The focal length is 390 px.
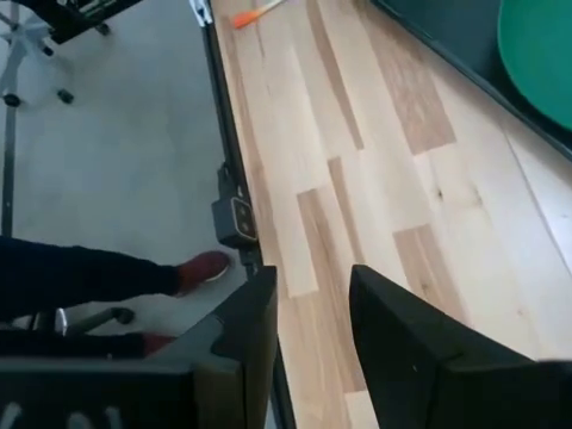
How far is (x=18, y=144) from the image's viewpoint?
6.698 feet

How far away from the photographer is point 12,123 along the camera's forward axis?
2.111 meters

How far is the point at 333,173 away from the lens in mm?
431

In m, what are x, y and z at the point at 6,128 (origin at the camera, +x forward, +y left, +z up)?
(2.114, 1.573, 0.486)

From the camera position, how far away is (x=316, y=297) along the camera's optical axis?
402 millimetres

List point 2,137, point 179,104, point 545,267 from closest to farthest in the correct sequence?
1. point 545,267
2. point 179,104
3. point 2,137

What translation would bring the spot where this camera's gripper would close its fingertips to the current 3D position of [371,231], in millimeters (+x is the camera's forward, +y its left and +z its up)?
(293, -80, 1)

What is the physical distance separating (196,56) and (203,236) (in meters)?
0.871

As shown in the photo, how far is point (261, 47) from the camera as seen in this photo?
1.667ft

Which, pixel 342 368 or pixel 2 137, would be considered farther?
pixel 2 137

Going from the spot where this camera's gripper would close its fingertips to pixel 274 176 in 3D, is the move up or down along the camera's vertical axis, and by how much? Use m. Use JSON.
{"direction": "up", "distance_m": 0.063}

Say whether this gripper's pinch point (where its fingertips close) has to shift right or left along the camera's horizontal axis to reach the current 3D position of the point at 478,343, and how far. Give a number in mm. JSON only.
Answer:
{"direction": "right", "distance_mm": 23}

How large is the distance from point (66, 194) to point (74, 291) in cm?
105.4

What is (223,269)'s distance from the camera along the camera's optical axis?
4.693 ft

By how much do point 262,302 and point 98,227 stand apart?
6.002 feet

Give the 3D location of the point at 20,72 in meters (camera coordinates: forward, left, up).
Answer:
(2.212, 1.560, 0.838)

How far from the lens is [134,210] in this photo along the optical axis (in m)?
1.664

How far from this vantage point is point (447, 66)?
41.9cm

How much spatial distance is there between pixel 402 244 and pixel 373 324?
0.321m

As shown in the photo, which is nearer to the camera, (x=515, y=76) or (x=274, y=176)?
(x=515, y=76)

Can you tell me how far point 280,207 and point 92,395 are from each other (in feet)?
1.338

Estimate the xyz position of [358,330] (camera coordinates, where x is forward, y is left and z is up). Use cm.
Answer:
(9.4, -1.8, -2.8)

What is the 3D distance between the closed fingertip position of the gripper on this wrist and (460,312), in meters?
0.301

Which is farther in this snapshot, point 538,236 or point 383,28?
point 383,28

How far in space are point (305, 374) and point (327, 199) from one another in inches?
7.23

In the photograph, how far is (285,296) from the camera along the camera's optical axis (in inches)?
16.24

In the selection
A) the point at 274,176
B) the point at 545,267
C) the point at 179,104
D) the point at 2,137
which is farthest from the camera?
the point at 2,137
